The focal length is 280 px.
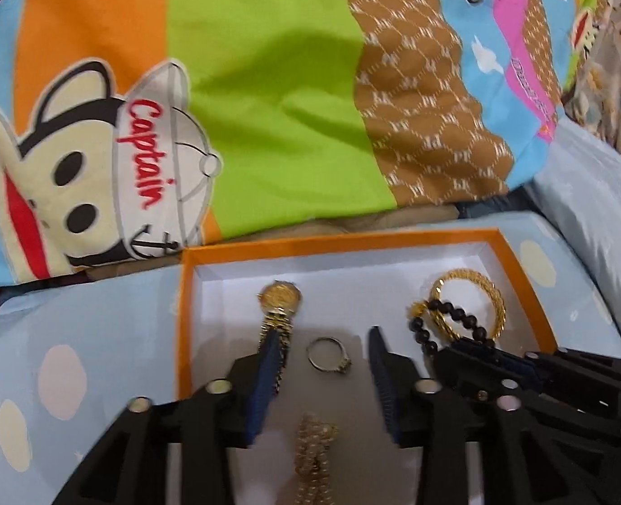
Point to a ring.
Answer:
(328, 353)

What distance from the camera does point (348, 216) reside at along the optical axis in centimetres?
22.9

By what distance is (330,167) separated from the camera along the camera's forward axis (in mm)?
225

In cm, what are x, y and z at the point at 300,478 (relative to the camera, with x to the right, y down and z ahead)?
(-0.6, 9.7, 9.1)

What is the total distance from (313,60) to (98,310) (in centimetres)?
23.1

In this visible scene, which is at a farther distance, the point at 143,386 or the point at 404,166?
the point at 404,166

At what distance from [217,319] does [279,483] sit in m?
0.090

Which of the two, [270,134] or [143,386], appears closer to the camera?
[143,386]

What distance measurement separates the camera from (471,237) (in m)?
0.168

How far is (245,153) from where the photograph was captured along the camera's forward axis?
205 mm

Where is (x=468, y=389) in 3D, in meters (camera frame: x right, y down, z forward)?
(0.069, 0.060, 0.097)

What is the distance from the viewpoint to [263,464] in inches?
3.93

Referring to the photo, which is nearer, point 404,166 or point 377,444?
point 377,444

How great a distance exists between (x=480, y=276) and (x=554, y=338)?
7.0cm

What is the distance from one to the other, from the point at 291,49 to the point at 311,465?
0.252 meters

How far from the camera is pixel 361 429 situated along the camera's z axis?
0.375ft

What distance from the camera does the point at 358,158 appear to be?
23.1 cm

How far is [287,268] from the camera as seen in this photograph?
0.509 feet
